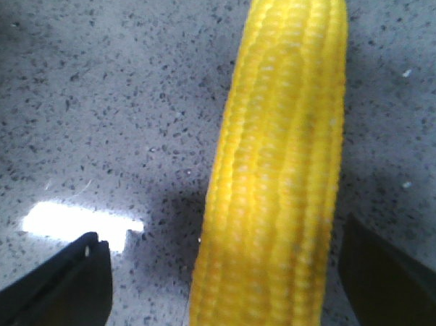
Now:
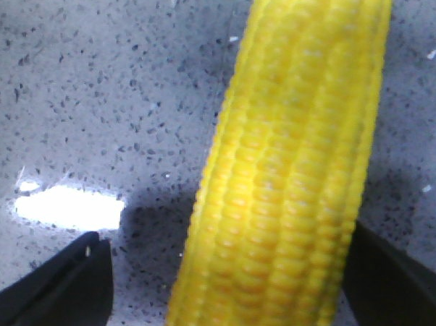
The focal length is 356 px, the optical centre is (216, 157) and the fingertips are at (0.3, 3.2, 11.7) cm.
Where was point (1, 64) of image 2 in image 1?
[56, 80]
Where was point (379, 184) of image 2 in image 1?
[366, 180]
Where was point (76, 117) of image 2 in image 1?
[115, 123]
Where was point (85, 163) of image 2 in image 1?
[121, 161]
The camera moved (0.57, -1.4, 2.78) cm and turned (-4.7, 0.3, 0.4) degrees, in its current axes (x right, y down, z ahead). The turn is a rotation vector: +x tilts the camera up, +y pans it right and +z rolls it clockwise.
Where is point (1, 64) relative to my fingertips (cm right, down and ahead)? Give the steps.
Same point in image 1: (56, 80)
Lens distortion: small
Without the rotation = (56, 80) rotated by (4.7, -0.3, -0.4) degrees = (50, 50)
Shift in x = 50 - 1 = 49 px
Pixels from centre = 50 - 216 = -166 px
Depth = (focal length * move right - pixels from centre * move ahead) / shift = (356 * 0.57 - (-166) * 2.78) / 49 = (202.92 - (-461.48)) / 49 = 664.4 / 49 = 13.6 cm
Right of the camera = (x - centre x) * depth / focal length = (1 - 216) * 13.6 / 356 = -8.2 cm
Down from the camera = (y - centre y) * depth / focal length = (64 - 157) * 13.6 / 356 = -3.6 cm
From the fingertips = (right, down, depth) - fingertips = (-8.2, -3.6, 13.6) - (0.3, 3.2, 11.7) = (-8.5, -6.8, 1.9) cm
Between the fingers? no
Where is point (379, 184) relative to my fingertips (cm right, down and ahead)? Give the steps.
Same point in image 1: (366, 180)
Lens distortion: small
Without the rotation = (366, 180) rotated by (4.7, -0.3, -0.4) degrees = (364, 150)
Shift in y = 150 - 184 = -34 px
Pixels from centre = 150 - 157 = -7 px
Depth = (focal length * move down - pixels from centre * move ahead) / shift = (356 * (-1.4) - (-7) * 2.78) / (-34) = (-498.4 - (-19.46)) / (-34) = -478.94 / (-34) = 14.1 cm
Right of the camera = (x - centre x) * depth / focal length = (379 - 216) * 14.1 / 356 = 6.5 cm
Down from the camera = (y - centre y) * depth / focal length = (184 - 157) * 14.1 / 356 = 1.1 cm
From the fingertips = (right, down, depth) - fingertips = (6.5, 1.1, 14.1) - (0.3, 3.2, 11.7) = (6.2, -2.1, 2.4) cm
Between the fingers? no
